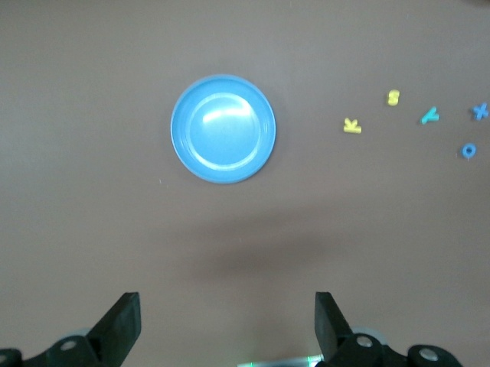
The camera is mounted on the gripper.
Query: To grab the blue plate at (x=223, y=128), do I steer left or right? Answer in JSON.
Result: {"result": "left"}
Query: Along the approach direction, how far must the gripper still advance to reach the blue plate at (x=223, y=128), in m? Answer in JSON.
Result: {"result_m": 0.420}
